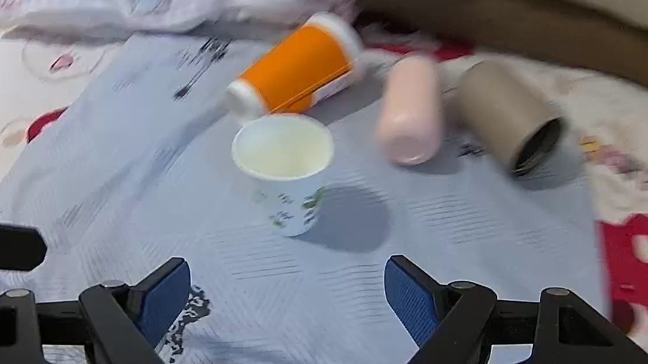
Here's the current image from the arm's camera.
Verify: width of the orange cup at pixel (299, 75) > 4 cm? Yes.
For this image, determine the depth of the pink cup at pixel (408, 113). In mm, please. Maybe 367 mm.
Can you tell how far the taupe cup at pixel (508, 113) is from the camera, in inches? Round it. It's about 14 in away.
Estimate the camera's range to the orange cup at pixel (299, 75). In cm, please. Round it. 41 cm.
